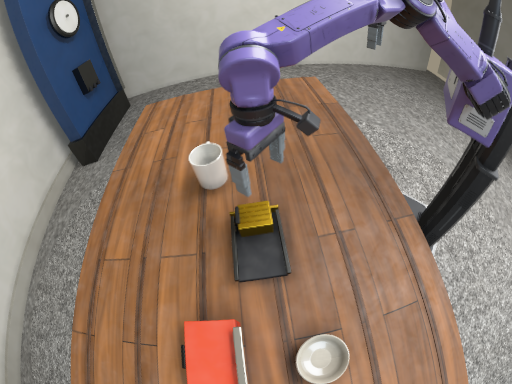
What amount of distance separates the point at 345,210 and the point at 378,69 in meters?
3.878

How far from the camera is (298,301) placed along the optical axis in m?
0.376

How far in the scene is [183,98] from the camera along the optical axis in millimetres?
964

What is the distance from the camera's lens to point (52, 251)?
4.461 feet

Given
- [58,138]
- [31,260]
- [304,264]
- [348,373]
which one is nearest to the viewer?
[348,373]

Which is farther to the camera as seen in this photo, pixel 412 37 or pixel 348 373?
pixel 412 37

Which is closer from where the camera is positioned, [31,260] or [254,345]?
[254,345]

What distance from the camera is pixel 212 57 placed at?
9.653 ft

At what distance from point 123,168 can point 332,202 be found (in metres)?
0.690

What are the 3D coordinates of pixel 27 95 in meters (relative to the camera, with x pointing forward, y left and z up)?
(1.274, 2.494, 1.053)

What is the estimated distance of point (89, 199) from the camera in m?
1.712

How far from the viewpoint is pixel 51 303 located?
3.440ft

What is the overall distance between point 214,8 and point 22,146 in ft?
9.839

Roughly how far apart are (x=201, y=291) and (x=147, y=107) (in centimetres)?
96.8

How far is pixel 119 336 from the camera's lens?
339 millimetres

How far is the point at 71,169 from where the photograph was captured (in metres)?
2.046

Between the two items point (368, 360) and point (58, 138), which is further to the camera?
point (58, 138)

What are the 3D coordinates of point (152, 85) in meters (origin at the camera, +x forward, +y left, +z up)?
(3.120, 1.748, 1.799)

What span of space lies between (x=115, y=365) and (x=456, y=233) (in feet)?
6.456

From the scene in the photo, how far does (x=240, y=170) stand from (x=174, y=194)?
31.8cm

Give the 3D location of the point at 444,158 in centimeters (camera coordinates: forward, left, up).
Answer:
(158.8, -186.4, 33.1)

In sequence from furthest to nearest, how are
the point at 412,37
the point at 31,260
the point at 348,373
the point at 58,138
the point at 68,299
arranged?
the point at 412,37 > the point at 58,138 > the point at 31,260 > the point at 68,299 > the point at 348,373

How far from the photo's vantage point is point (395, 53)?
115.78 inches
